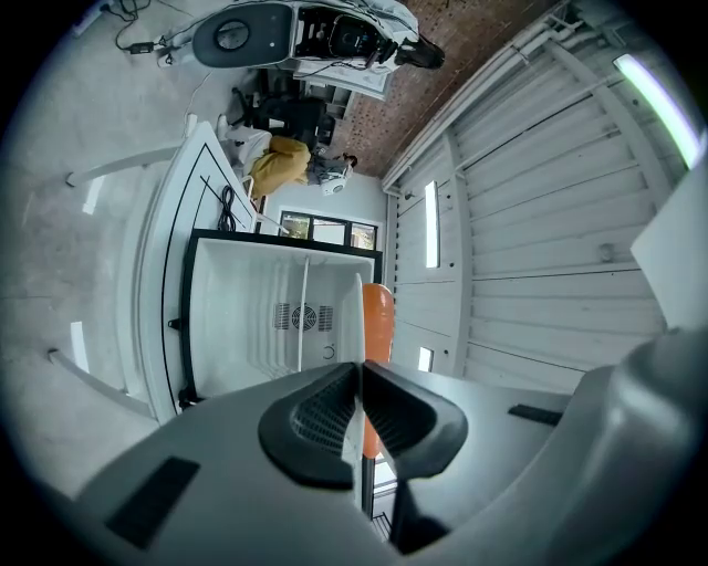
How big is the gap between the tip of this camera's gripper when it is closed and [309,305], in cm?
47.0

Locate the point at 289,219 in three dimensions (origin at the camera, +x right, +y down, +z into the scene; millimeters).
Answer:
(-1407, -1326, 3264)

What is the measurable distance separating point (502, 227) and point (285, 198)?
3727 mm

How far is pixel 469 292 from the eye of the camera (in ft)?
5.683

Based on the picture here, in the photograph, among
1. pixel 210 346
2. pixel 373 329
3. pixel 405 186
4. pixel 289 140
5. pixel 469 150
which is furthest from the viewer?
pixel 405 186

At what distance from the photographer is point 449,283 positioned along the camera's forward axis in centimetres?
209.8

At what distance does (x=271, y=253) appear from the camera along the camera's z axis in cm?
39.2

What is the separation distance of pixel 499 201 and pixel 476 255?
2.239 feet

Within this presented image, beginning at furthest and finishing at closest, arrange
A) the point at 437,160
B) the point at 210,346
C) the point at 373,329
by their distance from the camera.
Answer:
the point at 437,160 → the point at 210,346 → the point at 373,329

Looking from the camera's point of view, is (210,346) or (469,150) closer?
(210,346)

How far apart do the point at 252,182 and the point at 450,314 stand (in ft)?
8.653

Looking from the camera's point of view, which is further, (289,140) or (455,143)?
(455,143)

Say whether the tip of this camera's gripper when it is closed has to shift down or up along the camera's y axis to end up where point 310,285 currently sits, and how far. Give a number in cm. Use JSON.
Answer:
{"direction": "up", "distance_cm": 4.0}

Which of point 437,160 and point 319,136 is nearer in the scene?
point 319,136

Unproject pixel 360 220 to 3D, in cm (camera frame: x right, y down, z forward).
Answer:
(9.3, -137.5, 358.7)

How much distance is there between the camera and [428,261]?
203.2cm

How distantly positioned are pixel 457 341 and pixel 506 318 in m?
0.584

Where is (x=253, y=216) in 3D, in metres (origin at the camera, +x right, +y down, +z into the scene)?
(-0.551, -0.357, 0.786)

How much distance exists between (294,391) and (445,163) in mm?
3180

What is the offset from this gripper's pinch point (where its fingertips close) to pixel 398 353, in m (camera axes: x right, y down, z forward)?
(0.842, 1.364, 2.994)

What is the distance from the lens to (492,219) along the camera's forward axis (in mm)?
1505

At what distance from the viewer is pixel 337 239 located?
3.571 metres

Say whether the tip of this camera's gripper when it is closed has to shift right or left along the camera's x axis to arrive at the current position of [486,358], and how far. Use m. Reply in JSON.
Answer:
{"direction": "right", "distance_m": 1.411}

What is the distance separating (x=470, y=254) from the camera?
5.783ft

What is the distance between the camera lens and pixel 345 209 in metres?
3.492

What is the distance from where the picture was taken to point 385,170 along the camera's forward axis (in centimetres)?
338.1

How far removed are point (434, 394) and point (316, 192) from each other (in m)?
3.934
